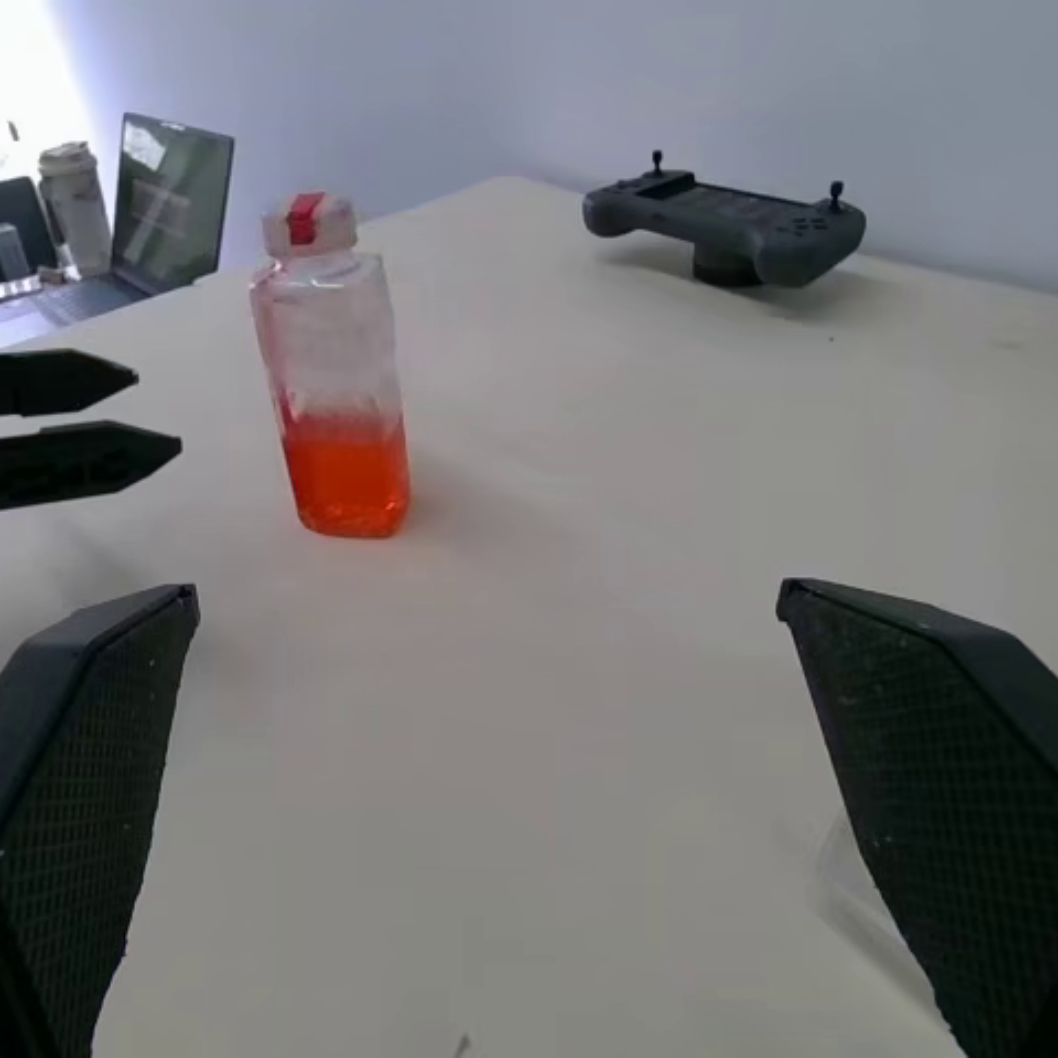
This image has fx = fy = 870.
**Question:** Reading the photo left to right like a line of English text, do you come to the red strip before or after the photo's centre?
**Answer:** Before

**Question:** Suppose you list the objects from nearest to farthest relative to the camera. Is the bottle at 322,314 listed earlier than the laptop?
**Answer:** Yes

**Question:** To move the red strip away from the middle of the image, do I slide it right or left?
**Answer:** Left

